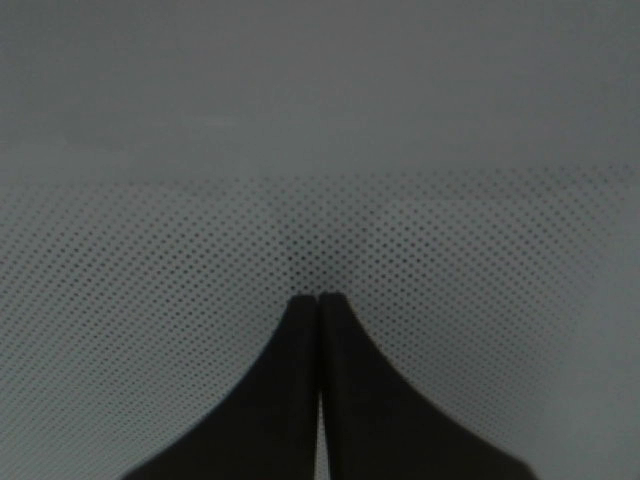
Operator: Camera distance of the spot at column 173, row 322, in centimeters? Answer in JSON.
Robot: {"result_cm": 13.8}
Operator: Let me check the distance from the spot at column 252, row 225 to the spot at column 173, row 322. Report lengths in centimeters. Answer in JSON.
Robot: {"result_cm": 3.7}
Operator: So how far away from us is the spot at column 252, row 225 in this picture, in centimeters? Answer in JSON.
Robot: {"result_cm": 12.9}
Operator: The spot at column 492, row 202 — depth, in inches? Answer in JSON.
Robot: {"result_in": 5.0}
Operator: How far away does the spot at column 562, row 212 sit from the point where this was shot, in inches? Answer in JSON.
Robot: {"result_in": 5.1}
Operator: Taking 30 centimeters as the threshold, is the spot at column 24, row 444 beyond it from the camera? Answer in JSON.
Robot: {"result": false}
